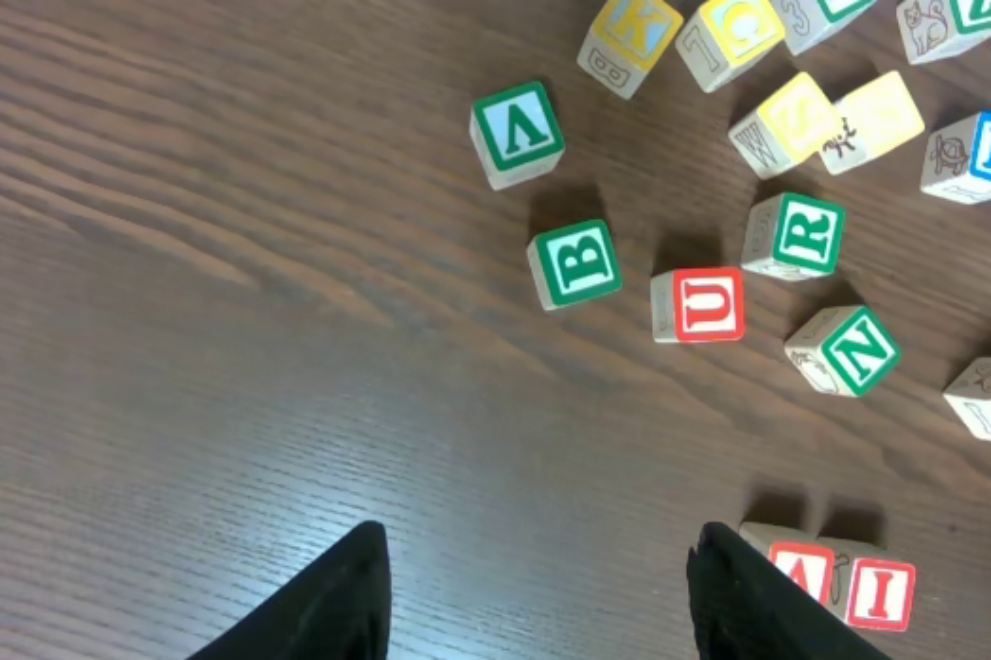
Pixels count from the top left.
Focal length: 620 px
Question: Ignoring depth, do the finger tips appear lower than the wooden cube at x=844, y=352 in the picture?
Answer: Yes.

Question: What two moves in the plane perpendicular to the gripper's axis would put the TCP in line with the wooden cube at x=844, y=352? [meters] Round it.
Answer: 0.13 m to the right and 0.05 m down.

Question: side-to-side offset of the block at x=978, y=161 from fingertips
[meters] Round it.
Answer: 0.20 m to the right.

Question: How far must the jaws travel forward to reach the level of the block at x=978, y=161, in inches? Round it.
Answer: About 8 in.

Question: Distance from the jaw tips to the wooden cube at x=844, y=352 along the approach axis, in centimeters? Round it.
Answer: About 16 cm.

